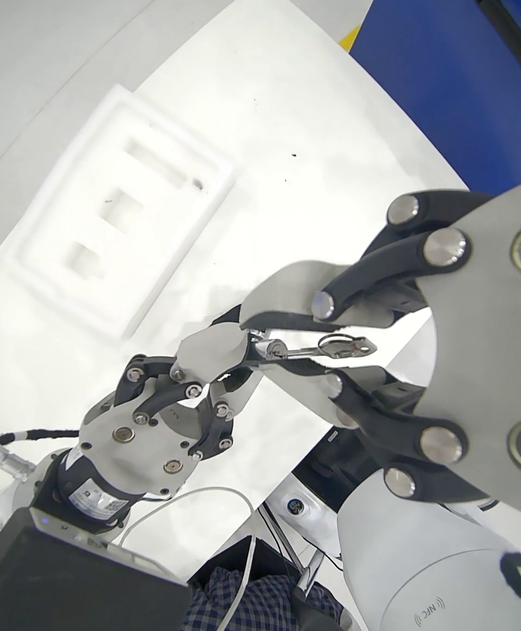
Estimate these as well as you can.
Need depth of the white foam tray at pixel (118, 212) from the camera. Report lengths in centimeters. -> Close to 38.1 cm.
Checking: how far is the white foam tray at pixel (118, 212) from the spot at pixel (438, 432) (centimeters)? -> Around 44.3 cm, point to point.
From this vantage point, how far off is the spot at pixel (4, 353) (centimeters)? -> I'd estimate 38.6 cm.
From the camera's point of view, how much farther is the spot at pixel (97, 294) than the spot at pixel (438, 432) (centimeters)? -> I'd say 32.2 cm.
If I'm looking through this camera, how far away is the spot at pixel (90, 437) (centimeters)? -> The camera is 14.2 cm from the spot at pixel (90, 437).
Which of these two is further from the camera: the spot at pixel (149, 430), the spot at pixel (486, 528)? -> The spot at pixel (486, 528), I'd say.
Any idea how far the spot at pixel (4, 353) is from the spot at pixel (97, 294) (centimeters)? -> I'd say 18.8 cm.
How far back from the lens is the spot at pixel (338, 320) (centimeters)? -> Roughly 8.5 cm from the viewpoint.
